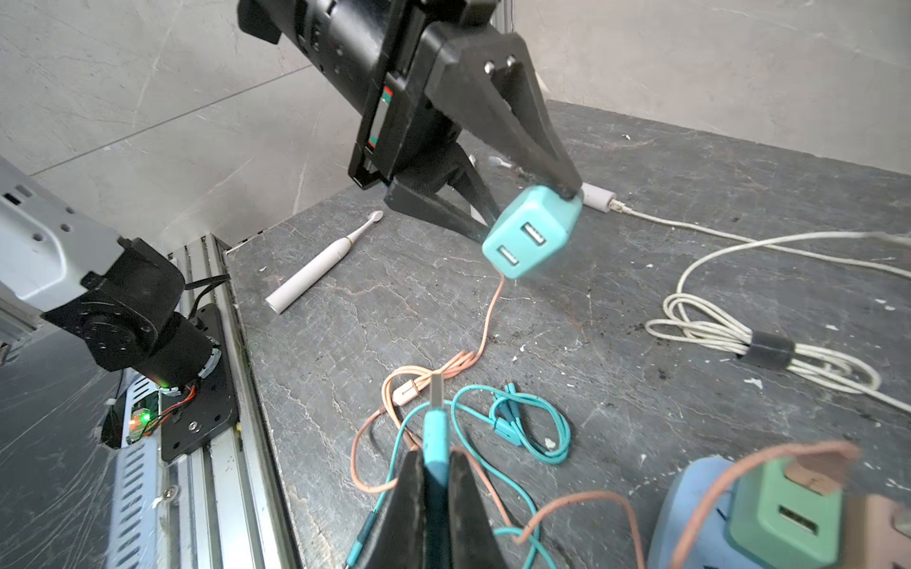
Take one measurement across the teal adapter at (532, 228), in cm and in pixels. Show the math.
Actual span: about 4.4 cm
Opposite edges: (495, 266), (562, 199)
Span in the image = sqrt((562 - 495)^2 + (266 - 199)^2) = 95 px
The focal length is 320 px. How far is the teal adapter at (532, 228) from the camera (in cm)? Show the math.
Distance from the camera = focal length * actual span / span in the image = 320 * 4.4 / 95 = 14.8 cm
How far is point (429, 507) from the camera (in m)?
0.072
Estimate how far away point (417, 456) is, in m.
0.083
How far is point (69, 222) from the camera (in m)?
0.252
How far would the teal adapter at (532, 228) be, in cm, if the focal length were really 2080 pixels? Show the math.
Distance from the camera = focal length * actual span / span in the image = 2080 * 4.4 / 95 = 96.3 cm
